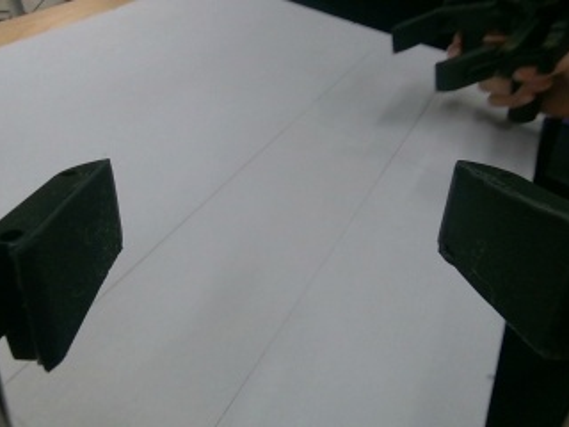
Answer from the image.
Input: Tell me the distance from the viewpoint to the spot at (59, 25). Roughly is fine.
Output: Somewhere near 0.46 meters.
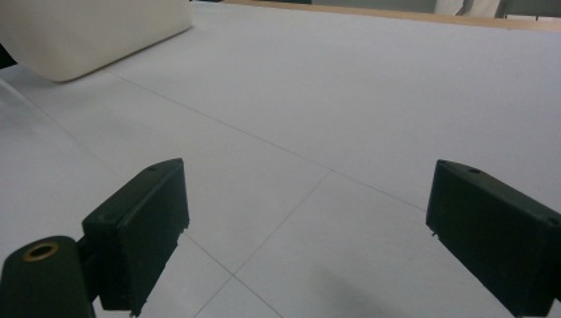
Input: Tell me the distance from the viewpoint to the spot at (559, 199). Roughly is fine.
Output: Somewhere near 0.16 meters.
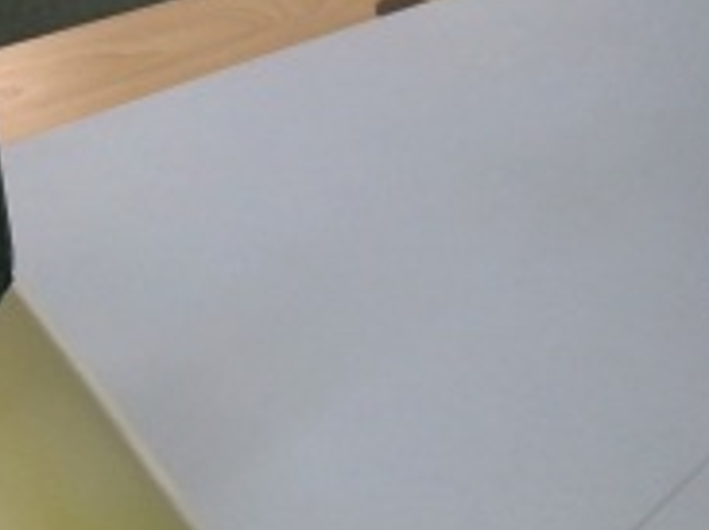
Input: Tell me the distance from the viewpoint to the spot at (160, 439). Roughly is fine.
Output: Somewhere near 0.30 meters.
